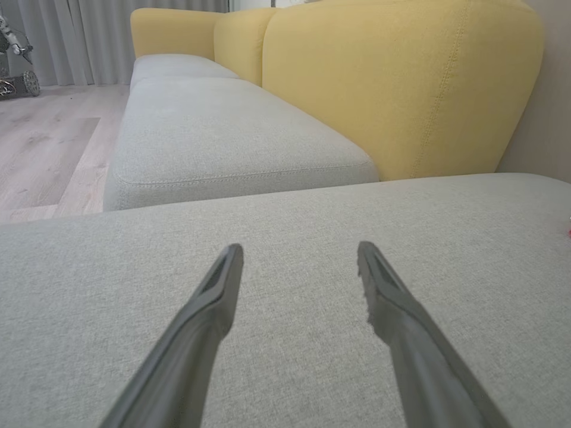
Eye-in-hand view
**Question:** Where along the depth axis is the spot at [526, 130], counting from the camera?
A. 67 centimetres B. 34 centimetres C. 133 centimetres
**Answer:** A

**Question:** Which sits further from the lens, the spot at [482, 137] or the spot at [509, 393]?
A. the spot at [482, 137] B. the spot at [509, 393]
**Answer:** A

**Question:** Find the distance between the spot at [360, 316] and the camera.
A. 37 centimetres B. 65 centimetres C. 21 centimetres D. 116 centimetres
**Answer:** C

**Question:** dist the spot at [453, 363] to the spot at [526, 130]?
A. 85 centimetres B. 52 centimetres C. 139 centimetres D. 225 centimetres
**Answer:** A

